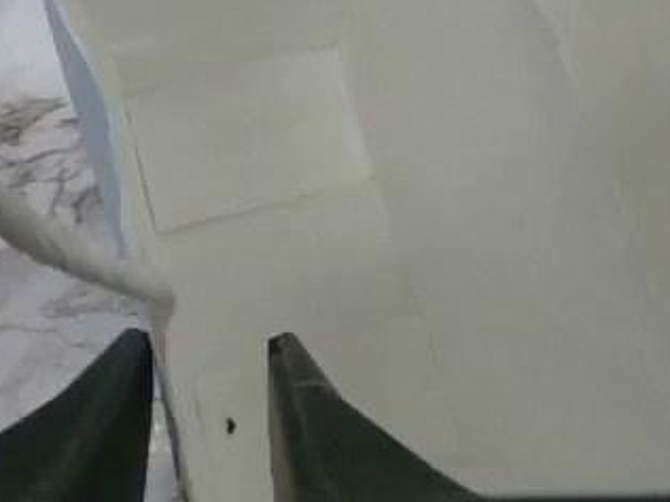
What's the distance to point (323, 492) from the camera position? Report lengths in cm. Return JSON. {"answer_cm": 7.7}
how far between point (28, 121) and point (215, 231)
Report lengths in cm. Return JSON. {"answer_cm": 10.4}
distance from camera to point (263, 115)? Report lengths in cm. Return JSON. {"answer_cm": 39.8}
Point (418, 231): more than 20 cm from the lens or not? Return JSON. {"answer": true}
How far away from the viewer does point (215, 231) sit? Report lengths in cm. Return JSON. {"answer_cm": 38.5}
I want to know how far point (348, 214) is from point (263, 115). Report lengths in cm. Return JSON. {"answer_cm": 6.3}
